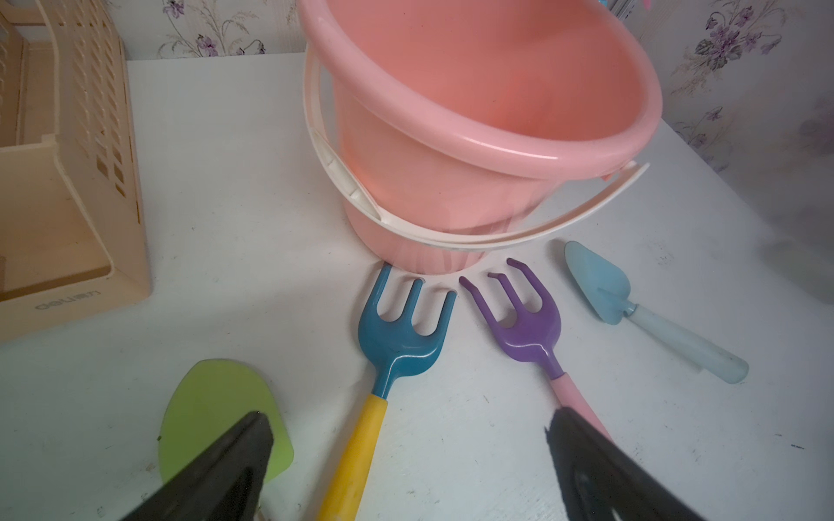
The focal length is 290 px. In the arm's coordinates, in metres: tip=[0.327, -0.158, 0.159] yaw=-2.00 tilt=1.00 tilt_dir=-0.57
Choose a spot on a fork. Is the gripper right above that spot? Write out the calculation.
Fork: at (525, 341)
Spot straight below the gripper: (372, 430)
Gap right in the image ≈ 0.134 m
Gap up in the image ≈ 0.066 m
Image right, in the arm's axes = (cos(yaw), sin(yaw)) = (cos(-2.00), sin(-2.00)) = (-0.416, -0.909)
Image up, in the arm's axes = (-sin(yaw), cos(yaw)) = (0.909, -0.416)
Move = gap right × image right + gap up × image up = 0.134 × (-0.416, -0.909) + 0.066 × (0.909, -0.416) = (0.004, -0.149) m
Goal = tip + move = (0.327, -0.158) + (0.004, -0.149) = (0.331, -0.307) m
Length of the move = √(0.004² + (-0.149)²) = 0.149 m
Lined up (within 0.02 m)? 0.149 ≥ 0.02, so no
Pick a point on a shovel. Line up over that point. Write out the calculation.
Shovel: at (600, 279)
Spot straight below the gripper: (372, 430)
Gap right in the image ≈ 0.245 m
Gap up in the image ≈ 0.136 m
Image right, in the arm's axes = (cos(yaw), sin(yaw)) = (cos(-2.00), sin(-2.00)) = (-0.416, -0.909)
Image up, in the arm's axes = (-sin(yaw), cos(yaw)) = (0.909, -0.416)
Move = gap right × image right + gap up × image up = 0.245 × (-0.416, -0.909) + 0.136 × (0.909, -0.416) = (0.022, -0.279) m
Goal = tip + move = (0.327, -0.158) + (0.022, -0.279) = (0.349, -0.437) m
Length of the move = √(0.022² + (-0.279)²) = 0.280 m
Lined up before moving (within 0.02 m)? 0.280 ≥ 0.02, so no
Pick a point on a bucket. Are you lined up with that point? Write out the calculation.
Bucket: at (493, 100)
Spot straight below the gripper: (372, 430)
Gap right in the image ≈ 0.094 m
Gap up in the image ≈ 0.261 m
Image right, in the arm's axes = (cos(yaw), sin(yaw)) = (cos(-2.00), sin(-2.00)) = (-0.416, -0.909)
Image up, in the arm's axes = (-sin(yaw), cos(yaw)) = (0.909, -0.416)
Move = gap right × image right + gap up × image up = 0.094 × (-0.416, -0.909) + 0.261 × (0.909, -0.416) = (0.198, -0.194) m
Goal = tip + move = (0.327, -0.158) + (0.198, -0.194) = (0.525, -0.352) m
Length of the move = √(0.198² + (-0.194)²) = 0.277 m
Lined up (within 0.02 m)? 0.277 ≥ 0.02, so no
